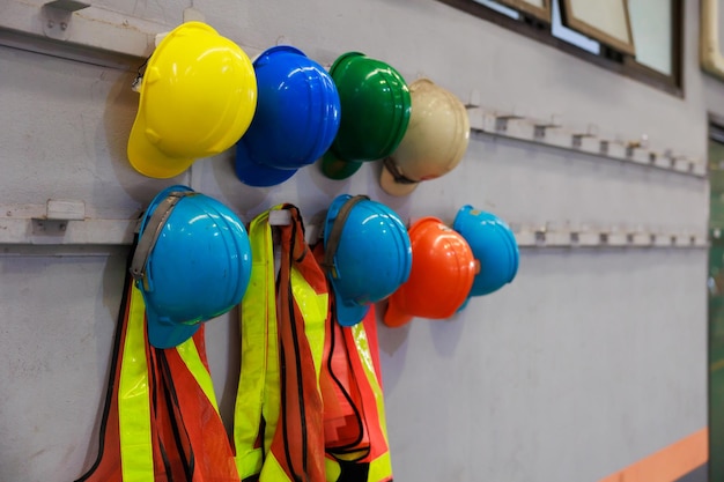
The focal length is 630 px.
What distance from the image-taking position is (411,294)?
1373mm

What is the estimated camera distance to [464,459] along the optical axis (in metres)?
1.63

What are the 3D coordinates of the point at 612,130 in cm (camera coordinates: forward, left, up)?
(215, -85, 38)

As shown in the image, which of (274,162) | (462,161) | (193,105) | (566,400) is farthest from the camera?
(566,400)

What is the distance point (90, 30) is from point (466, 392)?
1.21 meters

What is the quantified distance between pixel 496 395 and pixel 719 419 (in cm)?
176

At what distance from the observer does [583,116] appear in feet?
6.63

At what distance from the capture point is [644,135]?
2283mm

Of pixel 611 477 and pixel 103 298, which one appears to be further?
pixel 611 477

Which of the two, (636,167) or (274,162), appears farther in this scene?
(636,167)

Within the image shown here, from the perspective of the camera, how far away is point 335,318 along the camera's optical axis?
1.26 metres

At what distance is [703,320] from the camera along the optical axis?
2738mm

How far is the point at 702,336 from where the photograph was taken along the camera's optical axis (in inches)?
107

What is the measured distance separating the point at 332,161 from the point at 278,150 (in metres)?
0.23

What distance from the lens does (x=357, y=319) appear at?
1.29 m

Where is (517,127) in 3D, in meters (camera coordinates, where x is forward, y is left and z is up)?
(1.71, -0.42, 0.31)

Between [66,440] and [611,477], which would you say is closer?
[66,440]

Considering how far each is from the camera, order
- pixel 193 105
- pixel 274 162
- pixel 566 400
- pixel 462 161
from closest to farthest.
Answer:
pixel 193 105
pixel 274 162
pixel 462 161
pixel 566 400

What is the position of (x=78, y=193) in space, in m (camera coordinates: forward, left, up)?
(0.97, 0.44, 0.07)

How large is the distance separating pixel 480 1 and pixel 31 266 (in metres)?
1.29

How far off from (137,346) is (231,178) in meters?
0.34

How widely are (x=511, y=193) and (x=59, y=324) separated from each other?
122 cm

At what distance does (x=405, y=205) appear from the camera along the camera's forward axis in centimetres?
148
